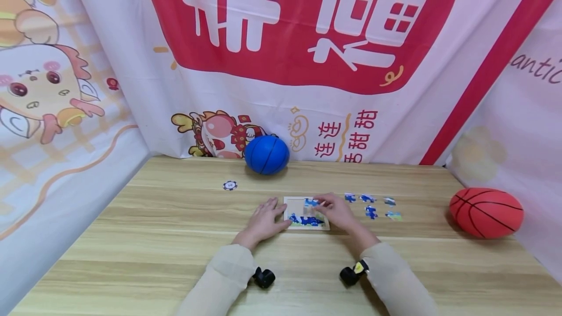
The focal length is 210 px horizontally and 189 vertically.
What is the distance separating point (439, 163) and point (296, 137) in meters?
0.52

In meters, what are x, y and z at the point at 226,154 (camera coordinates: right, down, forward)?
(-0.199, -0.013, 0.715)

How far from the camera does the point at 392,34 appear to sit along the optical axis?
481mm

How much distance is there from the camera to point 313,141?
70.4 centimetres

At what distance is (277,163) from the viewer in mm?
600

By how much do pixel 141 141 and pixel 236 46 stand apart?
45.7 cm

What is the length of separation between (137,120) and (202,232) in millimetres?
411

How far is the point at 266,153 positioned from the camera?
0.58 metres

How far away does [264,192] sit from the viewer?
0.60m

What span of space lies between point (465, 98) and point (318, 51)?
17.34 inches

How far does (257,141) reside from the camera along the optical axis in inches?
23.60

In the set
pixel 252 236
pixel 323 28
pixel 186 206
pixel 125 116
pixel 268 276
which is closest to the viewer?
pixel 268 276

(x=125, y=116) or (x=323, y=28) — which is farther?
(x=125, y=116)

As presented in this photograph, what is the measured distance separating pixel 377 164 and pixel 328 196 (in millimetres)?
336

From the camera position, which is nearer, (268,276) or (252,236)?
(268,276)

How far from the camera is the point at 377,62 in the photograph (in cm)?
52.5

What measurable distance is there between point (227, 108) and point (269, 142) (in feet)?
0.55

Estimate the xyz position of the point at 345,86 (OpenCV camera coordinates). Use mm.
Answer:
(163, -216, 576)

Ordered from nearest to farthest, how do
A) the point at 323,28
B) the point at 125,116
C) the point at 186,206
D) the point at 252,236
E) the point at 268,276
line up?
the point at 268,276 → the point at 252,236 → the point at 323,28 → the point at 186,206 → the point at 125,116

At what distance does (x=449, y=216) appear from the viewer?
1.805 feet

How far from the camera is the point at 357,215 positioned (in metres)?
0.55

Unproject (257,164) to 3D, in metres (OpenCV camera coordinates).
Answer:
(-0.078, 0.022, 0.590)

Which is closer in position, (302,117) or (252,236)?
(252,236)
